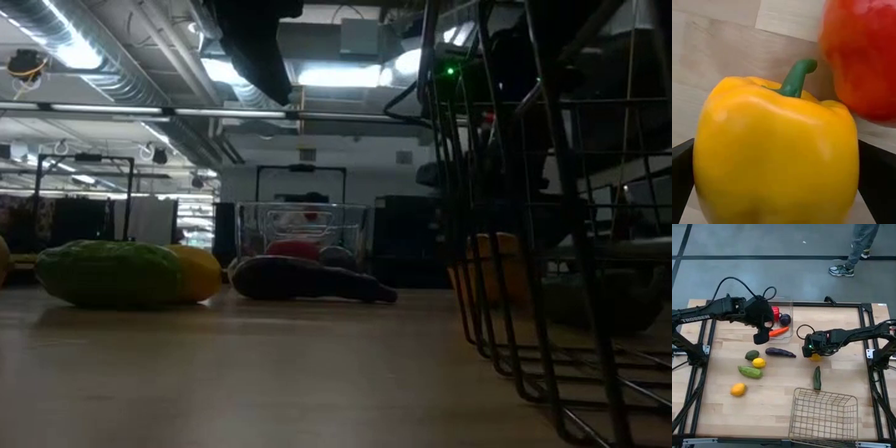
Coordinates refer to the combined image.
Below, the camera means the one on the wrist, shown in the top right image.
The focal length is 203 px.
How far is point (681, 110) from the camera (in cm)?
14.7
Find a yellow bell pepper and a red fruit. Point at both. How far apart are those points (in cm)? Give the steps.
Yellow bell pepper: at (773, 155), depth ≈ 7.2 cm
Red fruit: at (888, 56), depth ≈ 7.1 cm
Gap in the image plane ≈ 5.4 cm
Depth gap = 7.2 - 7.1 = 0.1 cm
Distance = √(gap in the image plane² + depth gap²) = √(5.4² + 0.1²) = 5.4 cm
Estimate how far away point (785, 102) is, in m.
0.076
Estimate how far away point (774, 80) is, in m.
0.131
